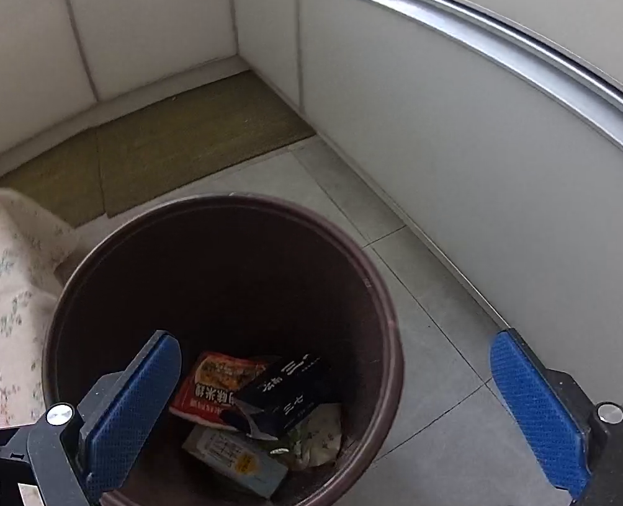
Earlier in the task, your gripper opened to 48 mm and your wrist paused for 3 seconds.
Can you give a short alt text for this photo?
Open gripper above a round bin
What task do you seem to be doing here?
Throwing away trash
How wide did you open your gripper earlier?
I opened my gripper to 48 mm.
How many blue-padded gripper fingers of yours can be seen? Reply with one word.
Two
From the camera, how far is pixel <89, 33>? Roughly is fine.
69 cm
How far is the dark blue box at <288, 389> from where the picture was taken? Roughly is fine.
39 cm
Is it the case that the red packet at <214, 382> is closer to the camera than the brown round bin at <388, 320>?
no
